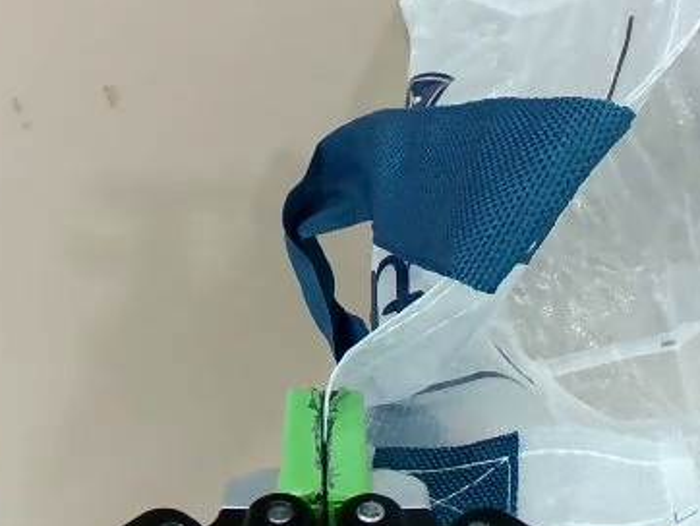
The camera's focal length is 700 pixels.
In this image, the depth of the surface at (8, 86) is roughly 0.369 meters.
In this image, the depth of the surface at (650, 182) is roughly 0.367 meters.
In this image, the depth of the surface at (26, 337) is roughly 0.384 meters.
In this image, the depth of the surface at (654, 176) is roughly 0.366 meters.
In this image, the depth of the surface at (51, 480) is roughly 0.393 meters.
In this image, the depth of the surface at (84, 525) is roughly 0.398 meters.
